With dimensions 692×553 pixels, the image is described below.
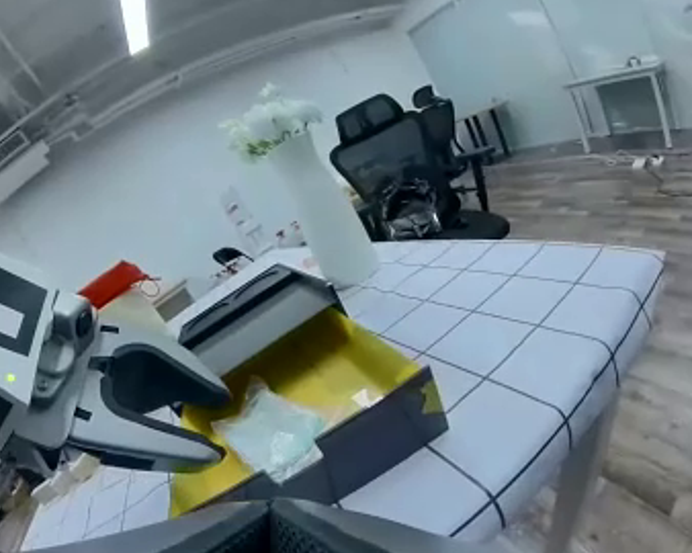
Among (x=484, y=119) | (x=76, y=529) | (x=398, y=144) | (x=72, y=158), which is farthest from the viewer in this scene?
(x=484, y=119)

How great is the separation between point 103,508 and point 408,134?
6.056 feet

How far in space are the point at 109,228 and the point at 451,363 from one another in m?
4.055

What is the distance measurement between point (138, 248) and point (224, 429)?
149.40 inches

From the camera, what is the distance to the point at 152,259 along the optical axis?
3282 mm

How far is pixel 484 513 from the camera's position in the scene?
0.135 m

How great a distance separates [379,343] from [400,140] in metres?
1.623

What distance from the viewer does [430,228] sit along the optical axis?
5.167ft

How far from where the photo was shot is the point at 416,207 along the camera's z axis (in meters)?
1.628

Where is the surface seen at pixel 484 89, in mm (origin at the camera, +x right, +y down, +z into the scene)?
(2007, -2676, 4223)

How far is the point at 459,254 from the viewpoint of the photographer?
429 mm

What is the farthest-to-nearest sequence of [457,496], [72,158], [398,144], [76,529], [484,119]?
1. [484,119]
2. [72,158]
3. [398,144]
4. [76,529]
5. [457,496]

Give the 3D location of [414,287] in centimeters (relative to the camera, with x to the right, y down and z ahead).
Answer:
(8.7, 1.3, 40.0)

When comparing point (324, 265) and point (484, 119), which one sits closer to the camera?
point (324, 265)

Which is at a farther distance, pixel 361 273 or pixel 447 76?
pixel 447 76

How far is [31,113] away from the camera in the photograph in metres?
2.051

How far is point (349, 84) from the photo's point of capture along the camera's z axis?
4.314 meters

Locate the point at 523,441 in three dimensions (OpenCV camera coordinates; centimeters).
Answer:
(11.0, 9.1, 16.2)

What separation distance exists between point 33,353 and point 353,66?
207.60 inches

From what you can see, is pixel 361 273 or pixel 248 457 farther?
pixel 361 273

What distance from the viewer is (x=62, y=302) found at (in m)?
0.133

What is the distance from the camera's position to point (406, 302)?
37.7 centimetres

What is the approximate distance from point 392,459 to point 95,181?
4262 mm
